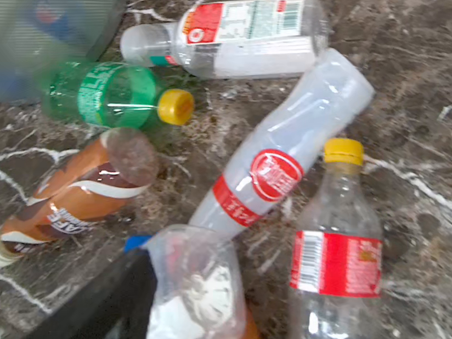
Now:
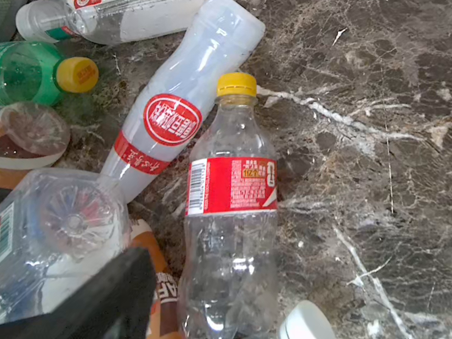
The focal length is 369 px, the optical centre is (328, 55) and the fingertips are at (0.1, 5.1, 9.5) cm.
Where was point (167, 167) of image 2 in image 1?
[257, 219]
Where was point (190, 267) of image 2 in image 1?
out of view
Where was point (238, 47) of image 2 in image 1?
[350, 111]
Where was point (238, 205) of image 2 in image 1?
[354, 290]
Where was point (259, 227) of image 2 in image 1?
[366, 312]
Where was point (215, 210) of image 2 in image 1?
[331, 292]
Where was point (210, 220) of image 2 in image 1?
[322, 300]
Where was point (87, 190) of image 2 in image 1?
[208, 250]
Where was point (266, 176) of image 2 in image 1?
[377, 259]
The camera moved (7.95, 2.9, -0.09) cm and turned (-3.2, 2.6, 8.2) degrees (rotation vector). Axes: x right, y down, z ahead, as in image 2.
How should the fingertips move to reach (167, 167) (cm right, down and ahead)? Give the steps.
Same point in image 1: (257, 219)
Lens distortion: small
Without the rotation = (257, 219) rotated by (3.2, -2.6, -8.2) degrees = (264, 206)
Shift in x = 264 - 167 = 97 px
Pixels from centre = 264 - 328 = -64 px
Depth = (focal length × move right - pixels from centre × move ahead) / shift = (369 × 7.95 - (-64) × (-0.09)) / 97 = (2933.55 - 5.76) / 97 = 2927.79 / 97 = 30.2 cm
Right of the camera ≈ -13.2 cm
Down from the camera ≈ 8.6 cm
Offset = (right, down, depth) - fingertips = (-13.2, 8.6, 30.2) - (0.1, 5.1, 9.5) = (-13.3, 3.5, 20.7) cm
Is that point where the fingertips would close? no
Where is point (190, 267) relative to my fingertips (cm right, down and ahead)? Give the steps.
Same point in image 1: out of view, so can't triangulate
Depth ≈ 23.1 cm
Right of the camera ≈ -8.7 cm
Down from the camera ≈ 12.4 cm
Offset = (right, down, depth) - fingertips = (-8.7, 12.4, 23.1) - (0.1, 5.1, 9.5) = (-8.8, 7.3, 13.6) cm
Is that point where the fingertips would close? no
